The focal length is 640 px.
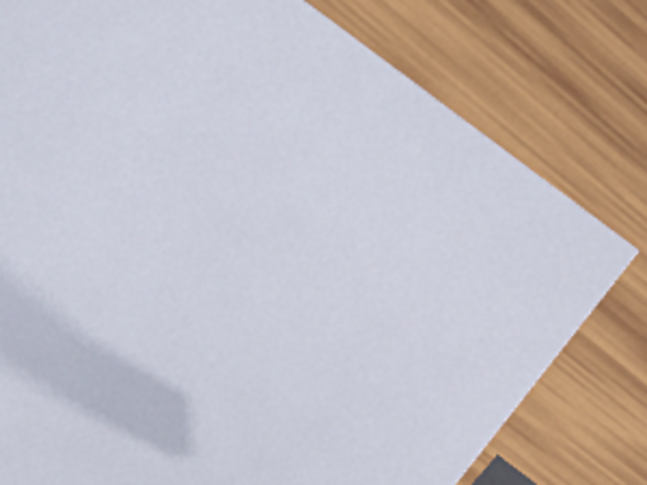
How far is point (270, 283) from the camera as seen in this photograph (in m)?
0.13

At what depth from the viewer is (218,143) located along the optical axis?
0.13 meters

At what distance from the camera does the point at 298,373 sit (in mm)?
132

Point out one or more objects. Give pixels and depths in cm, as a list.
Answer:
- box (50,322): 12.3 cm

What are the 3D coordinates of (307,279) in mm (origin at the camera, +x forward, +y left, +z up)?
(131, 4, -8)

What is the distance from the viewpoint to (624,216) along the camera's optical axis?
0.553 feet

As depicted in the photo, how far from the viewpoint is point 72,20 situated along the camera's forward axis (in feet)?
0.40

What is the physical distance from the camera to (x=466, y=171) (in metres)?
0.13

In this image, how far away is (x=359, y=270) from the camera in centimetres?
13.2

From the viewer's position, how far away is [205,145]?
126 mm
